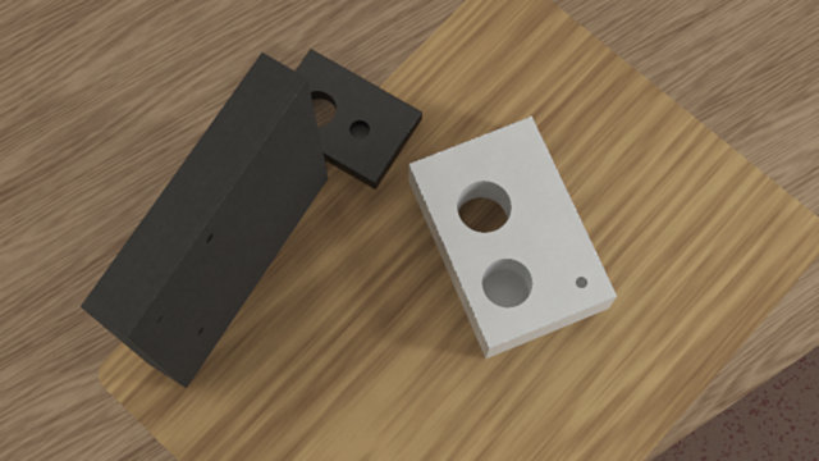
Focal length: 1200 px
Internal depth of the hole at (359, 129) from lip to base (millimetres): 9 mm
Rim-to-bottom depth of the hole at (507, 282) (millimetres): 31 mm
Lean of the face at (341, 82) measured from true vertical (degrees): 90°
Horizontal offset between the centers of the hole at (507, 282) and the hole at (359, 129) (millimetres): 163 mm
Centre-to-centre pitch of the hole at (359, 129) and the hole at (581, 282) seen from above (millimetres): 200 mm
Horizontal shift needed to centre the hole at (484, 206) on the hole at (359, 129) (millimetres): 113 mm
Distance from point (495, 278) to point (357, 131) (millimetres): 154 mm
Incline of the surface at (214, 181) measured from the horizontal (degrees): 0°
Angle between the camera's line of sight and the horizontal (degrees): 73°
